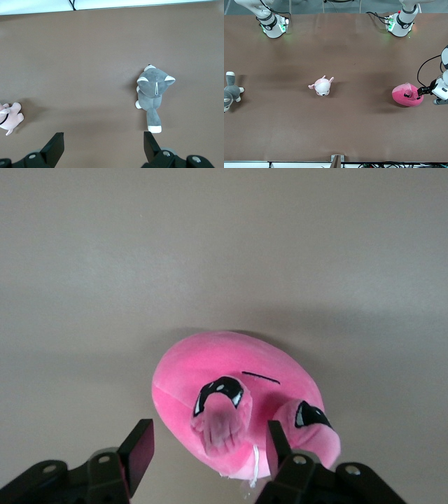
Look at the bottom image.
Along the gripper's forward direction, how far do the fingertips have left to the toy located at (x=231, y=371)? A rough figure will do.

3 in

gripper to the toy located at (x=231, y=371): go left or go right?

right

